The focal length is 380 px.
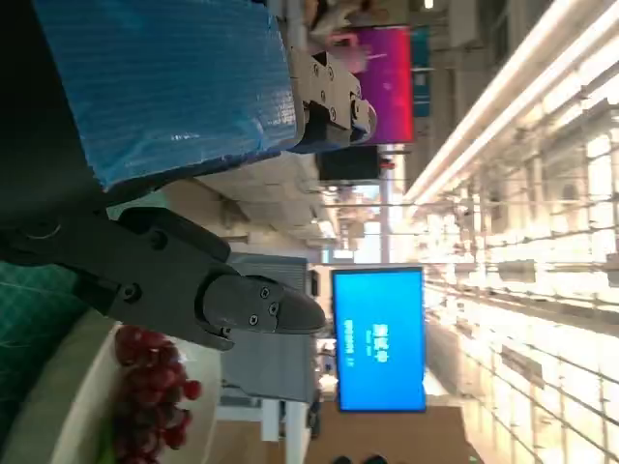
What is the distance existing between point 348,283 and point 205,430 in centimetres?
112.7

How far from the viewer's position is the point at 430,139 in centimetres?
529.9

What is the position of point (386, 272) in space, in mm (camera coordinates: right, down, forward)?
(307, 147, 1489)

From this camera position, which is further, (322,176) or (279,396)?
(322,176)

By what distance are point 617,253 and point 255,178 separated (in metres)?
3.02

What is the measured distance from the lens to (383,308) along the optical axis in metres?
1.49

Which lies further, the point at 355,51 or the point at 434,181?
the point at 434,181

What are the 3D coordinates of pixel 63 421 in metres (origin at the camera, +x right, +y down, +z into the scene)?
(-0.135, 0.104, 0.208)

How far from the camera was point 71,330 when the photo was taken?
0.26 meters

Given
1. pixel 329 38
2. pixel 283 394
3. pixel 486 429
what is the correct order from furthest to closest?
pixel 486 429 > pixel 329 38 > pixel 283 394

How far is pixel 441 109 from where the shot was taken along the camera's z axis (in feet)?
17.00

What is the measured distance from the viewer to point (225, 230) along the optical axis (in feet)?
9.62

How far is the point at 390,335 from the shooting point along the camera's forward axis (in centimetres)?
148.2

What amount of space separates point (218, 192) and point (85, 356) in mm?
2648

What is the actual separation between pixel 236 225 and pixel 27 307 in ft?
9.84

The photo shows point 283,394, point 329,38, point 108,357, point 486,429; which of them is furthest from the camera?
point 486,429

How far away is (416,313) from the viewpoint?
1.47 m

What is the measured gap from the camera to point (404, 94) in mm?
1923

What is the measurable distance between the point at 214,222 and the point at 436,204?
3.93 m

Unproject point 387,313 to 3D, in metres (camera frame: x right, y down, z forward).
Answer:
(0.310, 0.310, 1.485)

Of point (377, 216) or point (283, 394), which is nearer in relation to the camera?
point (283, 394)

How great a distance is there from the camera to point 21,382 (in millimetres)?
237

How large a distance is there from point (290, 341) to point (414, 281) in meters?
0.57
